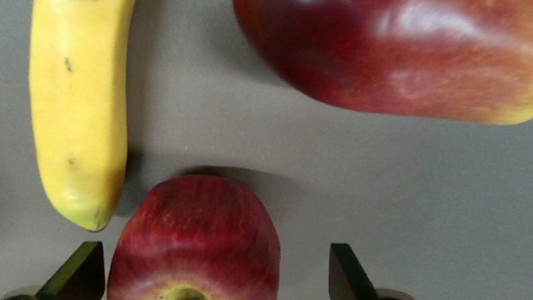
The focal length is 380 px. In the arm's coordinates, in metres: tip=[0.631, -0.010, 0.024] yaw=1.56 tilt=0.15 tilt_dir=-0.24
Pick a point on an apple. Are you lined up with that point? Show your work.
Apple: at (192, 274)
Where the gripper would land: (216, 264)
Gap right in the picture ≈ -0.004 m
Gap up in the picture ≈ 0.019 m (measured in the arm's xy plane; from this camera angle, the point appears below the landing spot)
Picture right, in the arm's axes = (cos(yaw), sin(yaw)) = (cos(1.56), sin(1.56)) = (0.011, 1.000)
Picture up, in the arm's axes = (-sin(yaw), cos(yaw)) = (-1.000, 0.011)
Move = gap right · picture right + gap up · picture up = -0.004 · (0.011, 1.000) + 0.019 · (-1.000, 0.011) = (-0.019, -0.004) m
Goal = tip + move = (0.631, -0.010) + (-0.019, -0.004) = (0.612, -0.014) m
Distance to move = √((-0.019)² + (-0.004)²) = 0.019 m
Lined up (within 0.02 m)? 0.019 < 0.02, so yes
